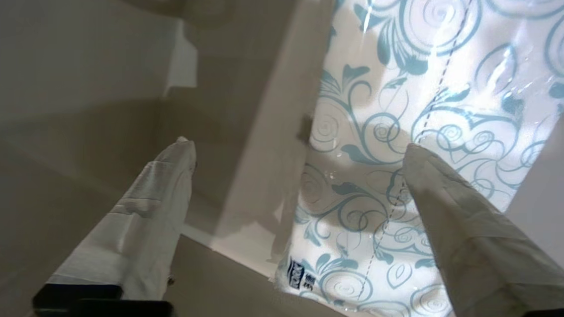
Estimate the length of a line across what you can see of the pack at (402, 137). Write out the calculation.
Physical span ≈ 9.9 cm
Endpoints: (314, 118), (531, 165)
Span in pixels = √((531 − 314)² + (165 − 118)²) = 222 px
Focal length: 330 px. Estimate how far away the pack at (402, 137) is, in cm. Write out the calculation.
Depth = focal length × physical span ÷ span in pixels = 330 × 9.9 ÷ 222 = 14.7 cm
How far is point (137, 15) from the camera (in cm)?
16.4
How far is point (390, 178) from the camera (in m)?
0.15
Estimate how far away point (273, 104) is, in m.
0.23
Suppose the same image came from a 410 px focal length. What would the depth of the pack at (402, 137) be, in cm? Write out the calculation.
Depth = focal length × physical span ÷ span in pixels = 410 × 9.9 ÷ 222 = 18.3 cm
